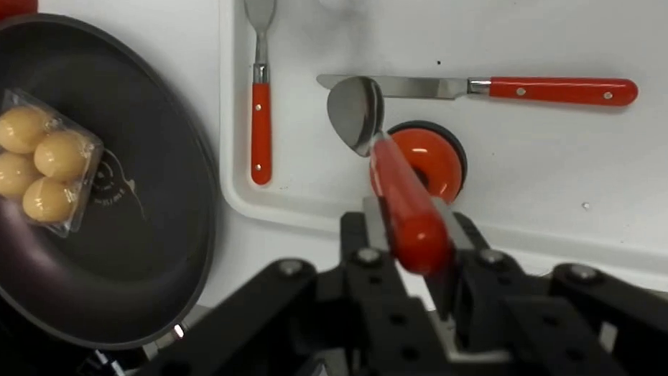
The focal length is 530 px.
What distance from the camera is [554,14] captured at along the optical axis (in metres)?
0.355

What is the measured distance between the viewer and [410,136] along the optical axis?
37.5 cm

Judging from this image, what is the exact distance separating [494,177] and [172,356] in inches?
13.32

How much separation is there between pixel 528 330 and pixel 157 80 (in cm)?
36.8

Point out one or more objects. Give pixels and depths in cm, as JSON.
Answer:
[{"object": "fork", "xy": [261, 94], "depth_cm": 42.7}]

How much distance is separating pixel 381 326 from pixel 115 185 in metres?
0.475

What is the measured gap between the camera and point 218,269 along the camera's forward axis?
1.648 ft

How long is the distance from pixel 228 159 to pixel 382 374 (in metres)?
0.373

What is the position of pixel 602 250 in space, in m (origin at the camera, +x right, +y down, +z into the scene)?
(0.186, 0.043, 0.381)

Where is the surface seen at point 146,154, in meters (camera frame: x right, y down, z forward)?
(-0.179, -0.032, 0.491)

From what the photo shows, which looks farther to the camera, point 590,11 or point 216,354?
point 590,11

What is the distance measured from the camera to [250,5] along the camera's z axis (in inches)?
16.22

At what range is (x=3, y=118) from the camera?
0.456m

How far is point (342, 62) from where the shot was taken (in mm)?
407

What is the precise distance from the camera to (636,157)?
36.5 cm

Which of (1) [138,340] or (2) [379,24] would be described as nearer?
(2) [379,24]

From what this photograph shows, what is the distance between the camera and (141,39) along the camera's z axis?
46.0 cm

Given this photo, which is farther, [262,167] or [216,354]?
[262,167]
